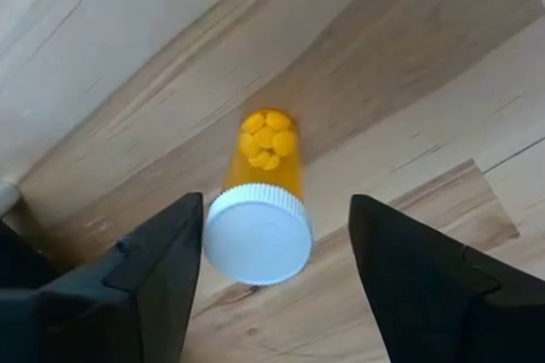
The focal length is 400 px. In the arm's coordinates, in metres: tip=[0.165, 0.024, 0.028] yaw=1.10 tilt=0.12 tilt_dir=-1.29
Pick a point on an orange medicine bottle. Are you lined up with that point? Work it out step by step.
Orange medicine bottle: at (267, 166)
Going straight down, the gripper lands at: (284, 213)
Gap right in the image ≈ -0.005 m
Gap up in the image ≈ 0.008 m
Image right, in the arm's axes = (cos(yaw), sin(yaw)) = (cos(1.10), sin(1.10)) = (0.454, 0.891)
Image up, in the arm's axes = (-sin(yaw), cos(yaw)) = (-0.891, 0.454)
Move = gap right × image right + gap up × image up = -0.005 × (0.454, 0.891) + 0.008 × (-0.891, 0.454) = (-0.009, -0.001) m
New position = tip + move = (0.165, 0.024) + (-0.009, -0.001) = (0.156, 0.023) m
Length of the move = √((-0.009)² + (-0.001)²) = 0.009 m
Lined up (within 0.02 m)? 0.009 < 0.02, so yes
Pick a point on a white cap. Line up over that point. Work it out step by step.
White cap: at (257, 236)
Going straight down, the gripper lands at: (284, 213)
Gap right in the image ≈ -0.006 m
Gap up in the image ≈ 0.006 m (measured in the arm's xy plane; from this camera angle, the point appears below the landing spot)
Image right, in the arm's axes = (cos(yaw), sin(yaw)) = (cos(1.10), sin(1.10)) = (0.454, 0.891)
Image up, in the arm's axes = (-sin(yaw), cos(yaw)) = (-0.891, 0.454)
Move = gap right × image right + gap up × image up = -0.006 × (0.454, 0.891) + 0.006 × (-0.891, 0.454) = (-0.008, -0.003) m
New position = tip + move = (0.165, 0.024) + (-0.008, -0.003) = (0.157, 0.021) m
Length of the move = √((-0.008)² + (-0.003)²) = 0.009 m
Already lined up (within 0.02 m)? 0.009 < 0.02, so yes
